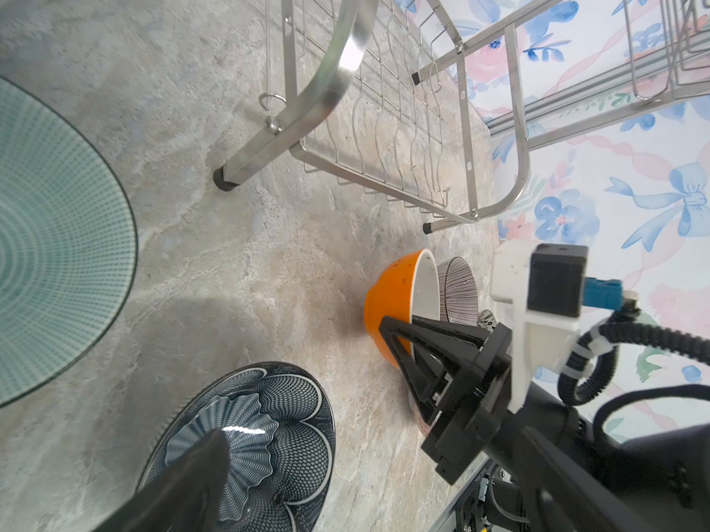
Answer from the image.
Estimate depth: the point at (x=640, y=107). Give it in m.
The camera is 0.289 m from the point at (x=640, y=107).
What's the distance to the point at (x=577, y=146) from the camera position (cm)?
Roughly 69.7 cm.
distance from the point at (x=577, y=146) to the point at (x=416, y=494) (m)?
~0.792 m
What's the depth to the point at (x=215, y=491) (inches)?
Roughly 3.3 in from the viewpoint.
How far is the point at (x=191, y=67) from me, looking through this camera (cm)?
22.4 cm.
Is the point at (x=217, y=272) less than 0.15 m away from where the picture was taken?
No
